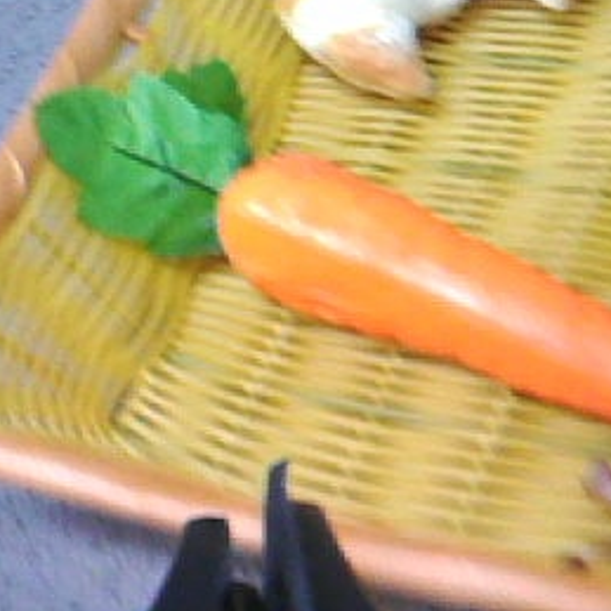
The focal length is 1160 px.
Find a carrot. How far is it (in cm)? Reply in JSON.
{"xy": [329, 241], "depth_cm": 29.5}
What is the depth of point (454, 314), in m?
0.29
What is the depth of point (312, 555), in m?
0.10
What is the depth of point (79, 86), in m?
0.31
